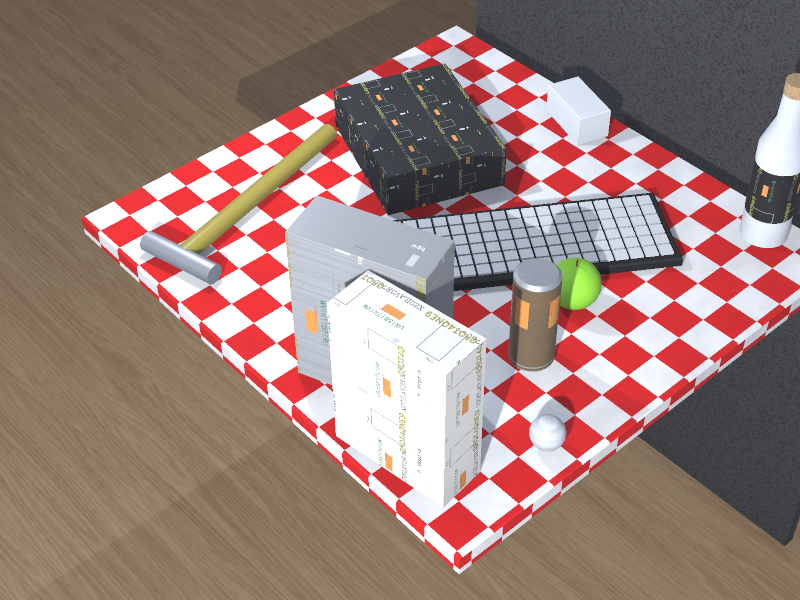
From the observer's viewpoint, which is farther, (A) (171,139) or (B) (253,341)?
(A) (171,139)

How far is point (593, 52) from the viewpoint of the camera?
1924 mm

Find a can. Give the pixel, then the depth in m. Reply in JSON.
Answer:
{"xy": [534, 314], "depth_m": 1.466}

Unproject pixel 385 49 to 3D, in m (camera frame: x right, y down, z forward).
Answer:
(-0.034, -0.587, 3.151)

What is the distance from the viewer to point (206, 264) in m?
1.631

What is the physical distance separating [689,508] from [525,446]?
2.722 feet

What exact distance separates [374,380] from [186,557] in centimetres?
90.9

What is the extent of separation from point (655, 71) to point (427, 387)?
2.485 feet

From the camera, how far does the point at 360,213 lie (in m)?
1.407

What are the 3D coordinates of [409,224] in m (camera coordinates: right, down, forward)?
(0.012, -0.095, 1.694)

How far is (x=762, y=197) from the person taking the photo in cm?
163.2

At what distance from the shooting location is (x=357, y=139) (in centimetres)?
177.7

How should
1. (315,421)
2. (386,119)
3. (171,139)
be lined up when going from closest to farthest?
1. (315,421)
2. (386,119)
3. (171,139)

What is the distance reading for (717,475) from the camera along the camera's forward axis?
218.3 centimetres

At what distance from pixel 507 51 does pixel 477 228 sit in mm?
489

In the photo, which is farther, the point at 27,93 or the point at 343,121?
the point at 27,93

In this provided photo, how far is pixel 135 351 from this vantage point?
96.87 inches

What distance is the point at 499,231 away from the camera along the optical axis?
5.521 feet
